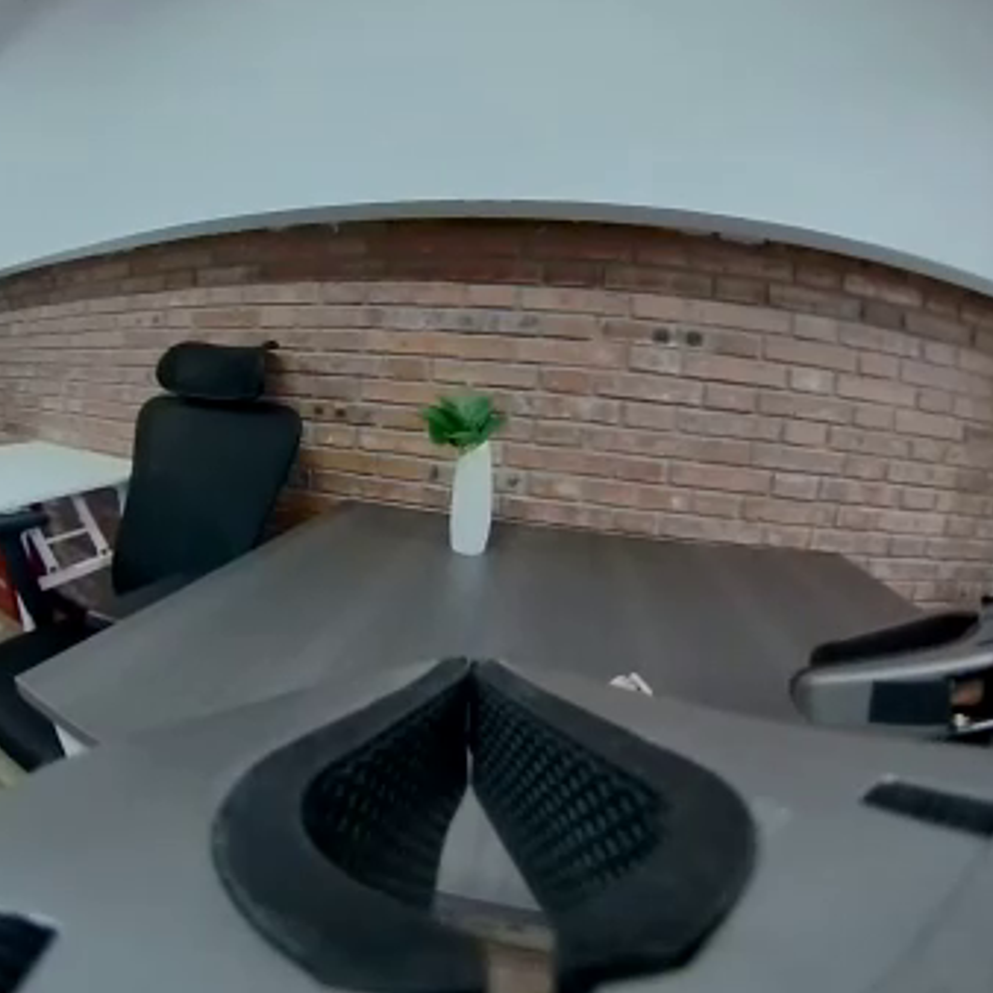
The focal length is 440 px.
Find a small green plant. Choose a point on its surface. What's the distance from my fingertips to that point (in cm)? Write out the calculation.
Where the fingertips would meet: pixel (495, 648), depth ≈ 11.0 cm
Small green plant: pixel (459, 424), depth ≈ 74.8 cm
Ahead = object depth - fingertip depth = 74.8 - 11.0 = 63.8 cm
Right of the fingertips ≈ -1.7 cm
Down from the fingertips ≈ -8.8 cm
Straight-line distance = sqrt(ahead^2 + right^2 + down^2) = sqrt(63.8^2 + (-1.7)^2 + (-8.8)^2) = 64.4 cm
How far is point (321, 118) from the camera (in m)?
0.849
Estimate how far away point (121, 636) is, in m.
0.423
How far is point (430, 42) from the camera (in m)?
0.777
